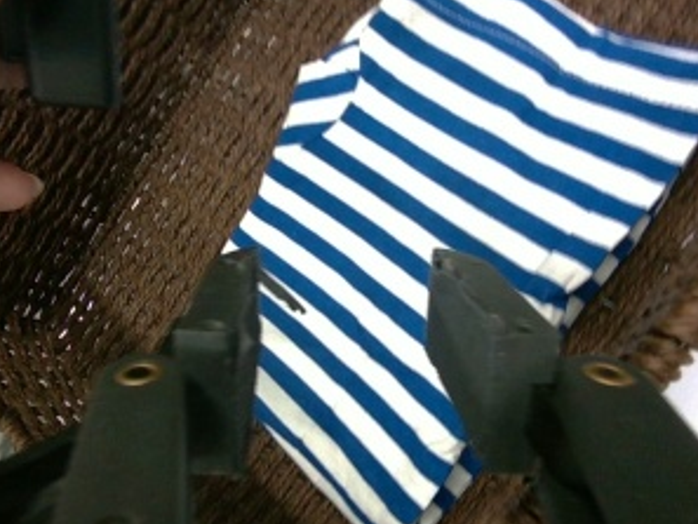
The distance from the camera to pixel (689, 179) is 8 inches.
Measured from the camera, pixel (299, 3) is 11 inches away.
Given pixel (52, 116) and pixel (57, 344), the farther one from the lens is pixel (57, 344).
